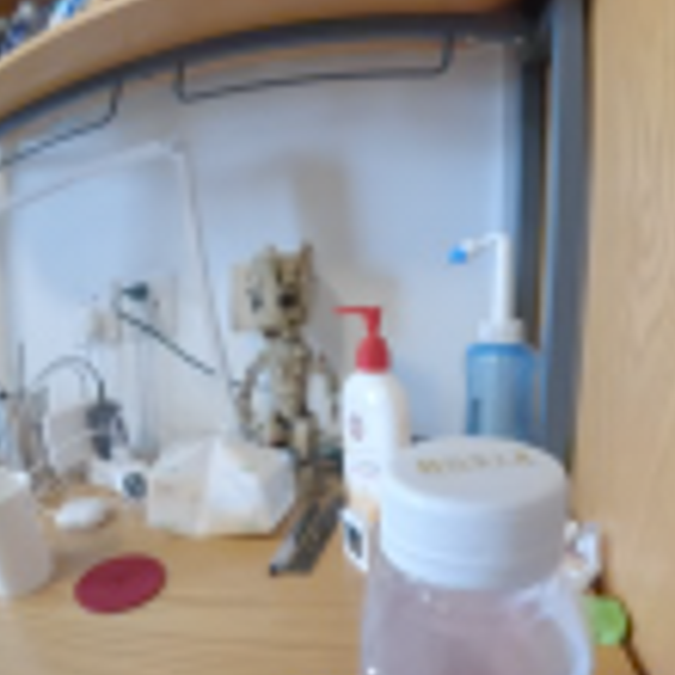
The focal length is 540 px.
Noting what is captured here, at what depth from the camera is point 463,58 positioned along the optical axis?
58.6 centimetres

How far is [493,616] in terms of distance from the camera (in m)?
0.082

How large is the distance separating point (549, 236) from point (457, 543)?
0.386 m

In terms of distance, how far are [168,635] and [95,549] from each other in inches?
6.75

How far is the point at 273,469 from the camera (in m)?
0.473

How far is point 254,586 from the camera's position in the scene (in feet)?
1.243

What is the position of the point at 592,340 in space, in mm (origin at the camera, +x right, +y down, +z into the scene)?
(195, -4, 387)

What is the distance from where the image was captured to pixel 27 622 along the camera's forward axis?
334mm

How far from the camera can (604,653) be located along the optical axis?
259 mm

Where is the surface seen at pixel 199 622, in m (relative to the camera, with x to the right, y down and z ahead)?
(-0.108, 0.191, 0.336)

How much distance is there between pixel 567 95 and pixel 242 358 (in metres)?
0.461

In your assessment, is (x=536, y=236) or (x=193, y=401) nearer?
(x=536, y=236)

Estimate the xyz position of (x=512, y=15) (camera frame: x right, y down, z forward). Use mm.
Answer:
(150, -354, 469)

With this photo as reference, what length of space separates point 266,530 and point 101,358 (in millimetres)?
404

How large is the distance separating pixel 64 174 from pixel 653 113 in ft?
1.999

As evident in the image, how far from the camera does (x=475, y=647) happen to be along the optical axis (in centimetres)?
8.1

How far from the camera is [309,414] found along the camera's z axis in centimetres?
53.7

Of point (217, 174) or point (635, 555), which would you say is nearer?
point (635, 555)

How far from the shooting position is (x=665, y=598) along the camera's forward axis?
0.228 meters

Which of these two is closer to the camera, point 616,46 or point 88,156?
point 616,46

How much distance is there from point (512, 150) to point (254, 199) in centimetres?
30.5

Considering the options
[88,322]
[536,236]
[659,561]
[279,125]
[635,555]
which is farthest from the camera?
[88,322]

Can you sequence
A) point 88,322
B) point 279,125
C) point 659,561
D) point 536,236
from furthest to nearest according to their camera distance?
point 88,322 → point 279,125 → point 536,236 → point 659,561
